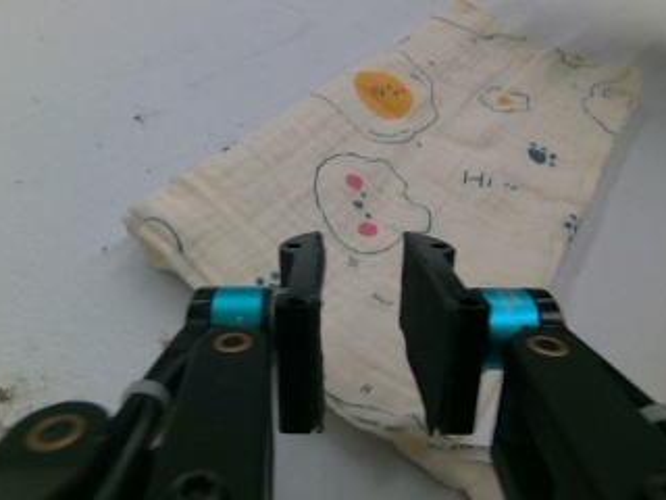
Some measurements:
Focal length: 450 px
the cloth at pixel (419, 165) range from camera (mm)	221
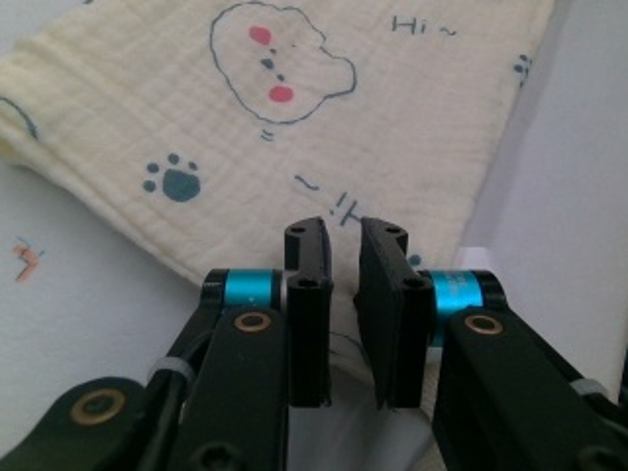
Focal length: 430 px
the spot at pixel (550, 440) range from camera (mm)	49
